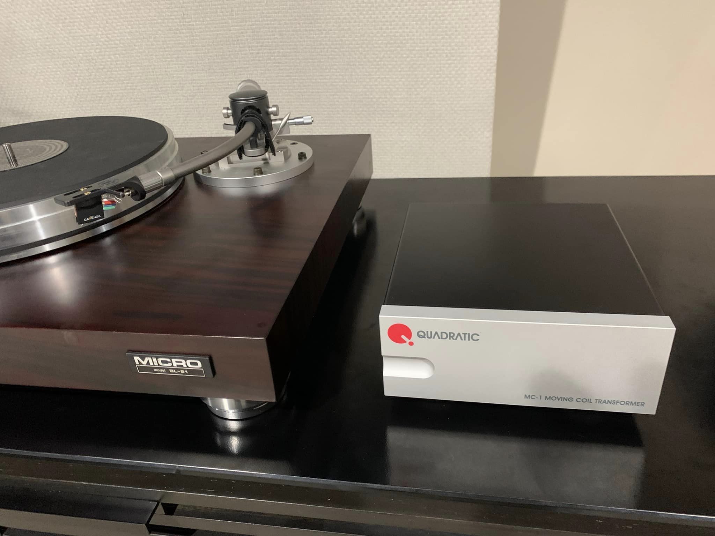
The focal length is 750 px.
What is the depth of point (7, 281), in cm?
50.9
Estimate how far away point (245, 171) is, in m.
0.641
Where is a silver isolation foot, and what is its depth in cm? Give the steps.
Position in the image: (236, 407)
Edges: (204, 402), (274, 405)
Apparent size = √((274 - 204)² + (405 - 402)²) = 70 px
True size ≈ 4.8 cm
Distance from the camera = focal length × true size / apparent size = 750 × 4.8 / 70 = 51.4 cm
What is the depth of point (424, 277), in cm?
50.7
